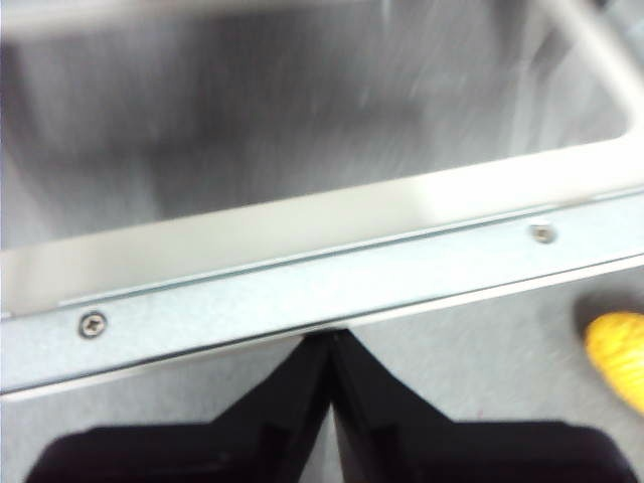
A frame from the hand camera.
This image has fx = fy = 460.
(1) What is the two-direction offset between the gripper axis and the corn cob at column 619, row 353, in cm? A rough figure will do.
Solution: You'd move 15 centimeters right and 7 centimeters down.
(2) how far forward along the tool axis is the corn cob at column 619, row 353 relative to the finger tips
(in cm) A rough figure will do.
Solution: The corn cob at column 619, row 353 is 10 centimeters ahead.
